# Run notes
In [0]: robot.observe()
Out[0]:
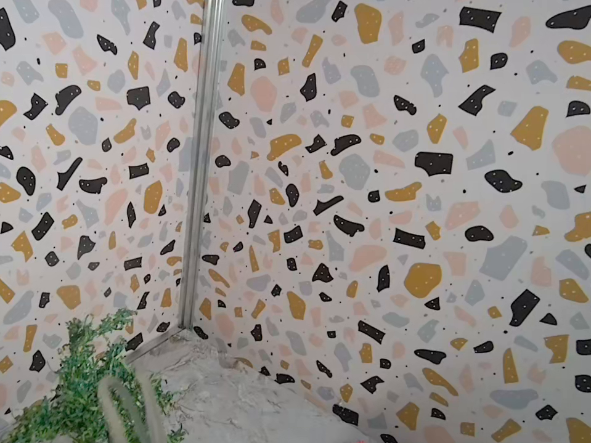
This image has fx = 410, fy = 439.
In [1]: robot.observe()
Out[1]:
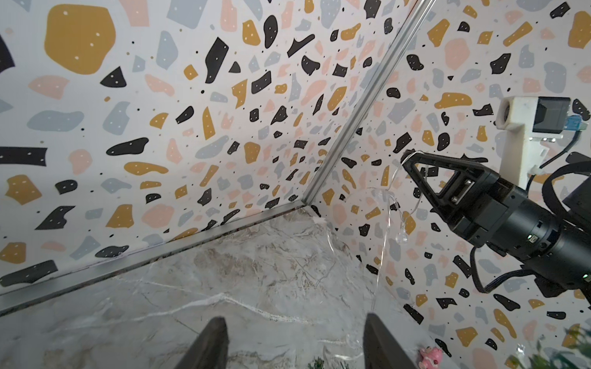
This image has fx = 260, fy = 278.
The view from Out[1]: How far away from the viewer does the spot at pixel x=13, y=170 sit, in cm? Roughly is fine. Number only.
28
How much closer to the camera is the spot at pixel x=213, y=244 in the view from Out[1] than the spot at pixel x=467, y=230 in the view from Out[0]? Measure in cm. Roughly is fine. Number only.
21
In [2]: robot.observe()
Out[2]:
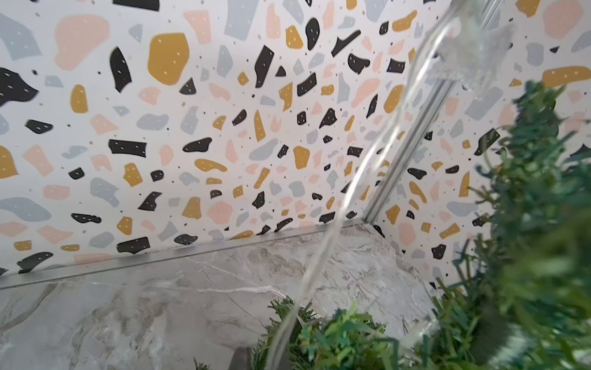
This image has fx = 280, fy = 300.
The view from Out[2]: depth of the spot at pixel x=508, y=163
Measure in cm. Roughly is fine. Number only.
10
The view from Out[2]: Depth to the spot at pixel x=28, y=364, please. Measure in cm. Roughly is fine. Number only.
30
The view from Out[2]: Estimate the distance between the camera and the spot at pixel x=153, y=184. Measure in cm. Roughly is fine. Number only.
45
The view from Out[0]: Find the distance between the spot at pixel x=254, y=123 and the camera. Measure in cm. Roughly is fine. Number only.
88
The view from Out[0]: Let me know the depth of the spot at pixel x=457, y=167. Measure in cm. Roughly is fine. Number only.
76
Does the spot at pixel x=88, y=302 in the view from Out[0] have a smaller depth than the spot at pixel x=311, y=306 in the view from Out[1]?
no
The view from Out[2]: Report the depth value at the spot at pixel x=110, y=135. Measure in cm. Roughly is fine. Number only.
37
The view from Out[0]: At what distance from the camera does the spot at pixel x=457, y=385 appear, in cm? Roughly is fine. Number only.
80
